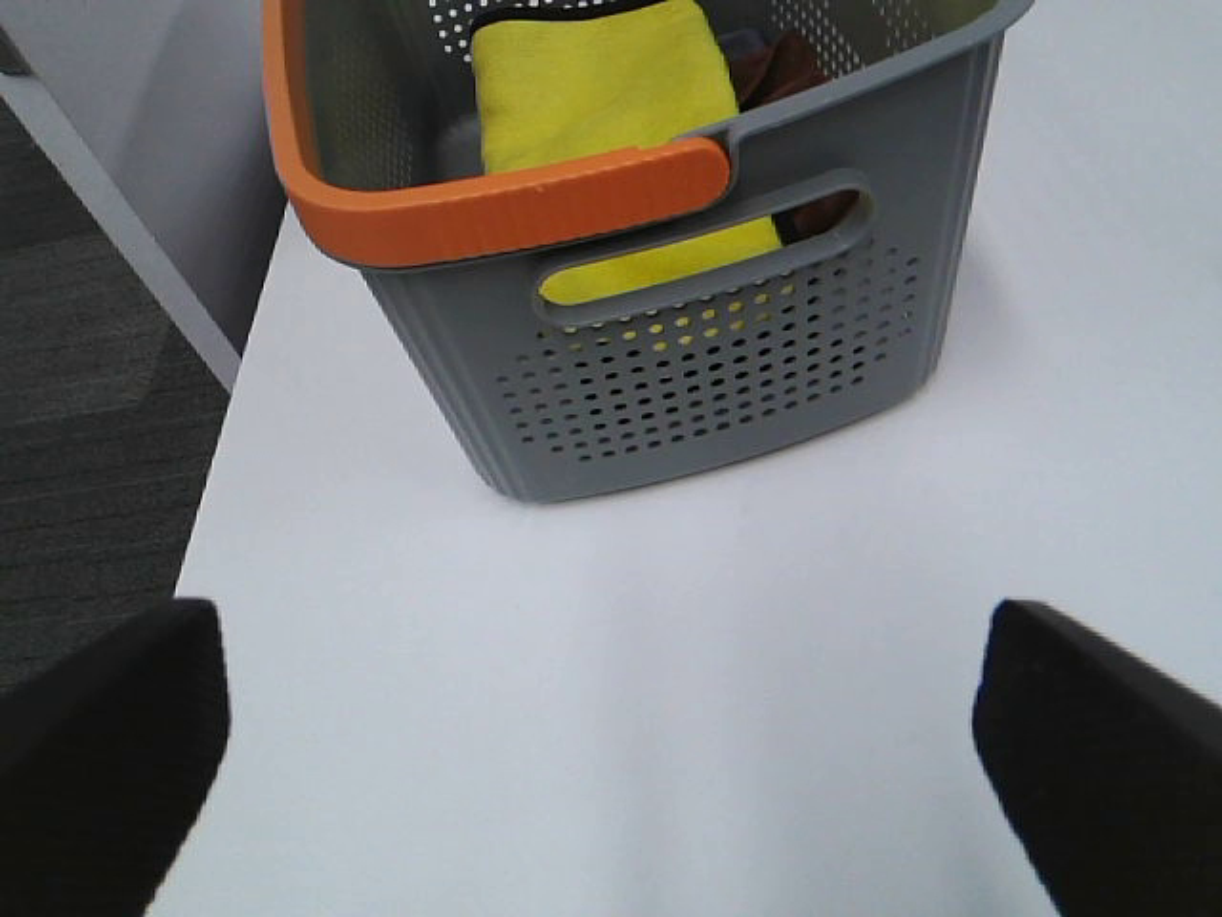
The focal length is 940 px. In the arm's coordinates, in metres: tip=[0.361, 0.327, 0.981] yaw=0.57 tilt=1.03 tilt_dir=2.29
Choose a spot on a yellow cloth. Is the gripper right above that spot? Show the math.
Yellow cloth: at (611, 98)
Spot straight below the gripper: below the image
Gap right in the image ≈ -0.036 m
Gap up in the image ≈ 0.379 m
Image right, in the arm's axes = (cos(yaw), sin(yaw)) = (cos(0.57), sin(0.57)) = (0.842, 0.540)
Image up, in the arm's axes = (-sin(yaw), cos(yaw)) = (-0.540, 0.842)
Move = gap right × image right + gap up × image up = -0.036 × (0.842, 0.540) + 0.379 × (-0.540, 0.842) = (-0.235, 0.300) m
Target = tip + move = (0.361, 0.327) + (-0.235, 0.300) = (0.126, 0.627) m
Distance to move = √((-0.235)² + 0.300²) = 0.381 m
Lined up (within 0.02 m)? 0.381 ≥ 0.02, so no
